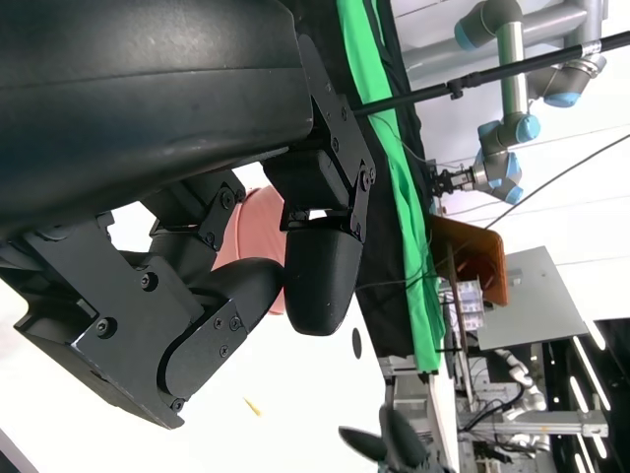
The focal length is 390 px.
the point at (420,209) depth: 1163 mm
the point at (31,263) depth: 66 mm
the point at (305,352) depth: 516 mm
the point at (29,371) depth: 196 mm
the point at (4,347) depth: 188 mm
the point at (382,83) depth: 941 mm
